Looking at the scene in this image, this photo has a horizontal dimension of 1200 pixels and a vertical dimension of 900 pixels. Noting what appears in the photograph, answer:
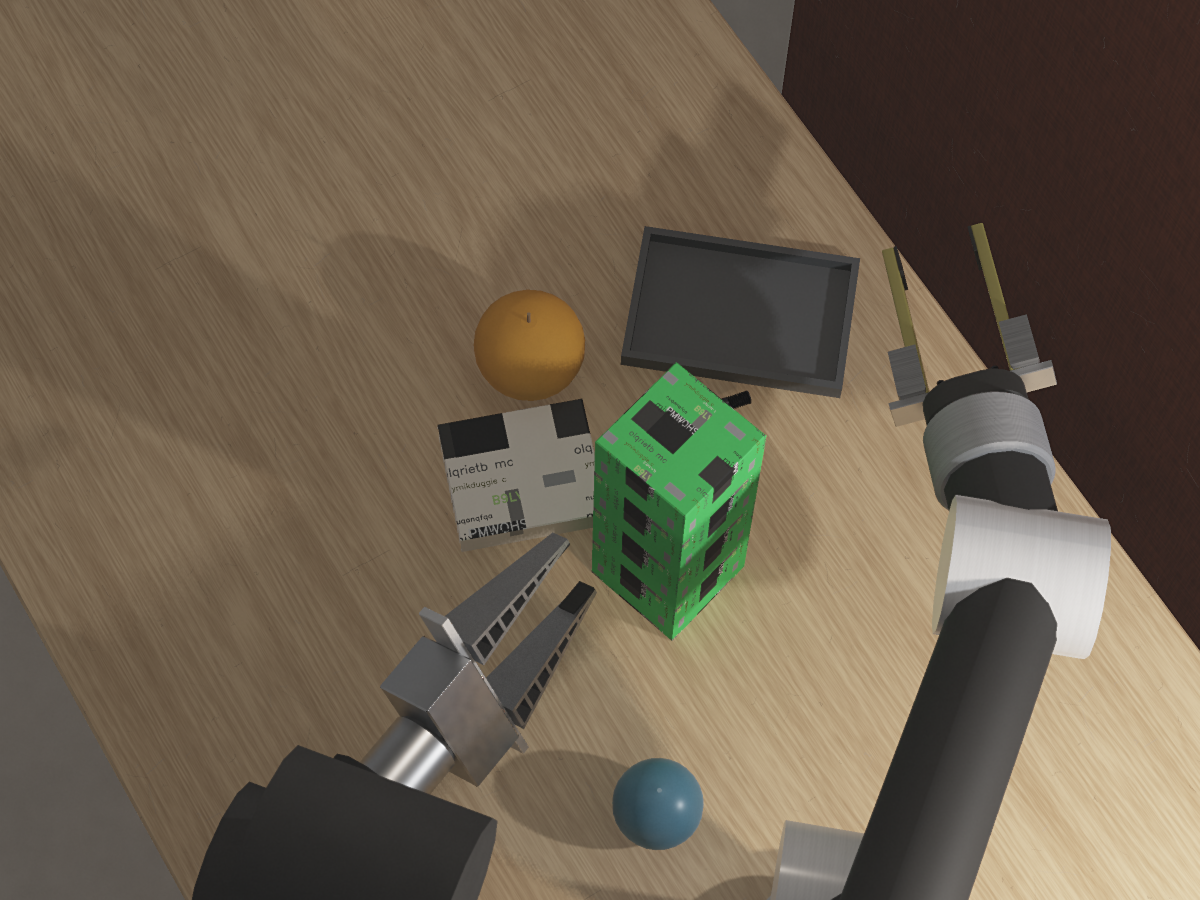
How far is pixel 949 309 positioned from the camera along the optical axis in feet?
8.608

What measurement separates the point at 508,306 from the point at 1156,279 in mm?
749

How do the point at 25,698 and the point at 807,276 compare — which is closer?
the point at 807,276

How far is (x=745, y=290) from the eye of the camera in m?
1.745

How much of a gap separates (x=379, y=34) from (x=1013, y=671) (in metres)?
0.717

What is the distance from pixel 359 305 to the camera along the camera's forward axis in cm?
174.0

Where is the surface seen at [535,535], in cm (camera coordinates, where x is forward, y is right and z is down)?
(166.3, -4.3, 5.6)

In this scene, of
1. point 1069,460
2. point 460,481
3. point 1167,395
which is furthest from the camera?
point 1069,460

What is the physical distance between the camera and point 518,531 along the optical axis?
1.651 m

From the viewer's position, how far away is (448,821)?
116.2 cm

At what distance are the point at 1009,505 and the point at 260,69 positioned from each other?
2.190 feet

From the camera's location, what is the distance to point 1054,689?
1629mm

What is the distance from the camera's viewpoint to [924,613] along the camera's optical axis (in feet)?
5.412

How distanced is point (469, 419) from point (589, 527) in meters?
0.108

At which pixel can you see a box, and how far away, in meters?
(674, 500), 1.458 meters

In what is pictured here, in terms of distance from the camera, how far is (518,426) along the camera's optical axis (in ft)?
5.512

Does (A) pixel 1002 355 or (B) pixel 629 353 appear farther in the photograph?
(A) pixel 1002 355

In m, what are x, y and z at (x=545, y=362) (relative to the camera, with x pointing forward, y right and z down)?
(1.658, -0.036, -0.058)
